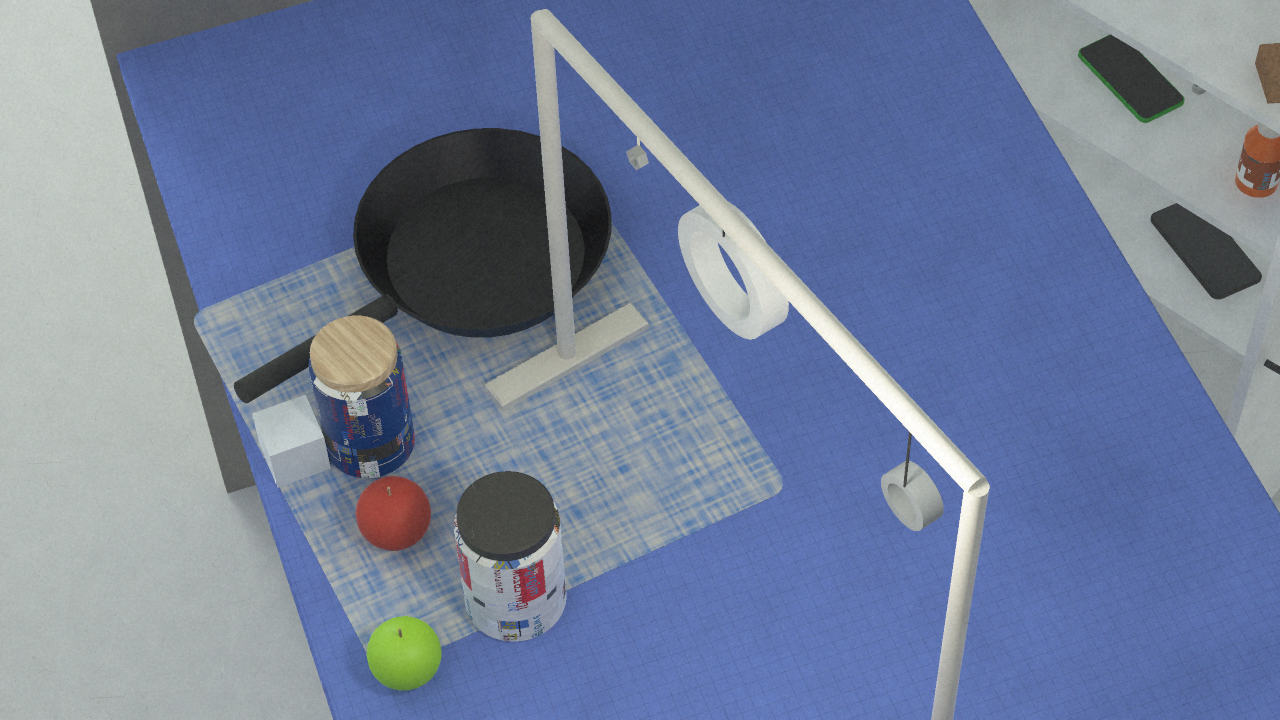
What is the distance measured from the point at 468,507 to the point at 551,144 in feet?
0.992

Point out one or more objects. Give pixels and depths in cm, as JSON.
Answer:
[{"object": "jar", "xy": [361, 396], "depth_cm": 217.9}]

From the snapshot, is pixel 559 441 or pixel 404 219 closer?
pixel 559 441

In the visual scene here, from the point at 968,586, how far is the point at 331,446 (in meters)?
0.671

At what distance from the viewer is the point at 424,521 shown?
2.210 m

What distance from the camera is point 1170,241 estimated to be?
3.412 metres

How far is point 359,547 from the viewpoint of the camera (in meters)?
2.240

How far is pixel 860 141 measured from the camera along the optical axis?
2.502m

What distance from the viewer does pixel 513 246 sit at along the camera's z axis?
2.429m

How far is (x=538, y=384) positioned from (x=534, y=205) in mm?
215

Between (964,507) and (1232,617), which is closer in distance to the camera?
(964,507)

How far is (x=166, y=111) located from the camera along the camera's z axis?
8.350 ft

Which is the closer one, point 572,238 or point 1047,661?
point 1047,661

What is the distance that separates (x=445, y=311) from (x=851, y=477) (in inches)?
16.15

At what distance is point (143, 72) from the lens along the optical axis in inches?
101.44

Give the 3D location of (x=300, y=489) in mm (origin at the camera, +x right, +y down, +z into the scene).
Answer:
(-299, 114, 2277)

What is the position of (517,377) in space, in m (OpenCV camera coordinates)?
(-0.110, 0.016, 2.329)

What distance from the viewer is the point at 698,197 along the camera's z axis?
6.162ft
